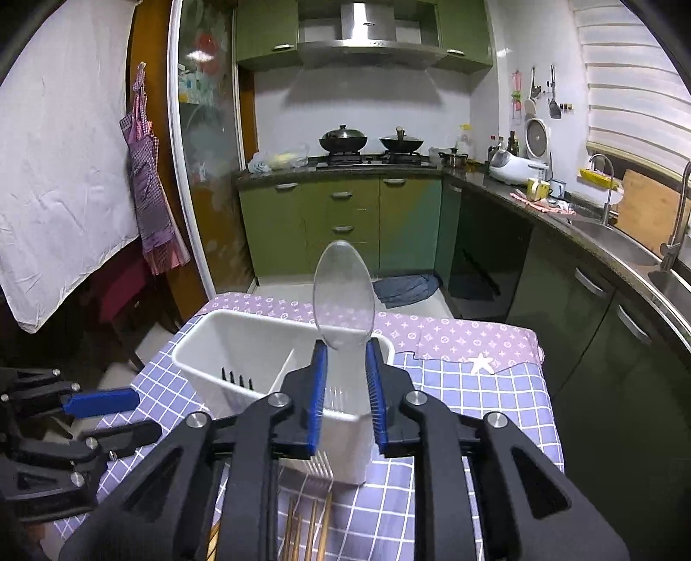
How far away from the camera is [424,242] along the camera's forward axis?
172.8cm

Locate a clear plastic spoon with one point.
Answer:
(343, 294)

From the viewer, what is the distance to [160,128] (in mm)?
806

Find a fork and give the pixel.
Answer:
[240, 381]

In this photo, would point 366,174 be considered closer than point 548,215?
No

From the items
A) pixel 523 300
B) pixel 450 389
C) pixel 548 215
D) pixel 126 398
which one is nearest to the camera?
pixel 126 398

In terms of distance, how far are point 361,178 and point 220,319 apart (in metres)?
1.469

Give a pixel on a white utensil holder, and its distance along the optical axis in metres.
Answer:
[242, 345], 0.202 metres

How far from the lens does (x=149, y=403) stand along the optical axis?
275 mm

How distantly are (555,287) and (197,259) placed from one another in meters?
1.420

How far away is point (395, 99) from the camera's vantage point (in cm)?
165.5

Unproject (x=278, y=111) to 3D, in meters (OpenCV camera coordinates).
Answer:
(-0.490, -1.332, 1.688)

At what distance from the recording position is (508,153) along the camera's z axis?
41.83 inches

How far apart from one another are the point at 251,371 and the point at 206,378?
7.5 cm

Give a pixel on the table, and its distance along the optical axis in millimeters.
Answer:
[496,388], 285 millimeters

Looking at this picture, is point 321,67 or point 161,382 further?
point 321,67

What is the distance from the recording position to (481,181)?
1.154 meters

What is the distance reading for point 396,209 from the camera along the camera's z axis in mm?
1600

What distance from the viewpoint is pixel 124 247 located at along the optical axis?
0.900m

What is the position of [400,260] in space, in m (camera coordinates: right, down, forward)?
(0.397, -0.169, 1.807)

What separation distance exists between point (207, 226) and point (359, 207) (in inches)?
35.27
